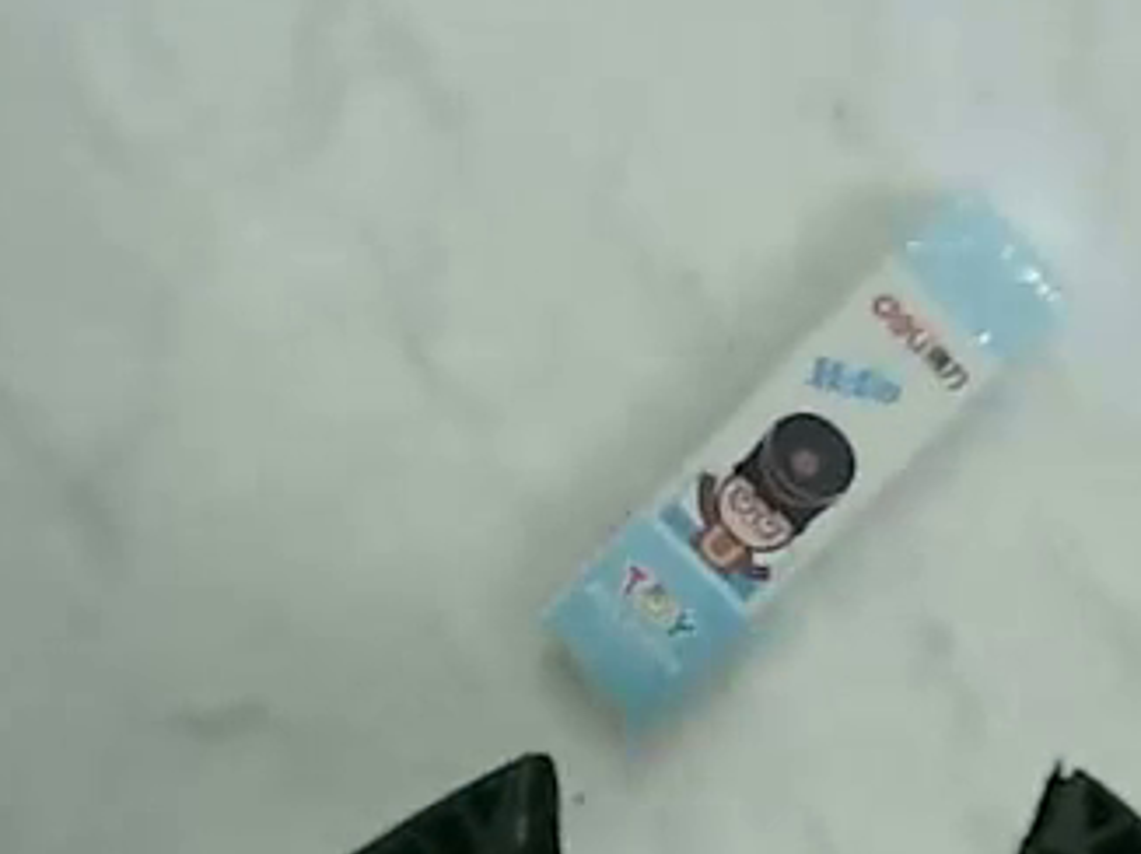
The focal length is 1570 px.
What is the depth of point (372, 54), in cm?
18.3
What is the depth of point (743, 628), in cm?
18.2
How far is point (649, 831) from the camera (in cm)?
19.1
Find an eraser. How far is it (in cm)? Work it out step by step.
Position in the image: (862, 393)
Opposite edges: (589, 681), (1017, 239)
Span in the image = √((1017 − 589)² + (681 − 239)²) = 615 px
Physical span ≈ 6.9 cm
Depth = focal length × physical span ÷ span in the image = 1570 × 6.9 ÷ 615 = 17.6 cm
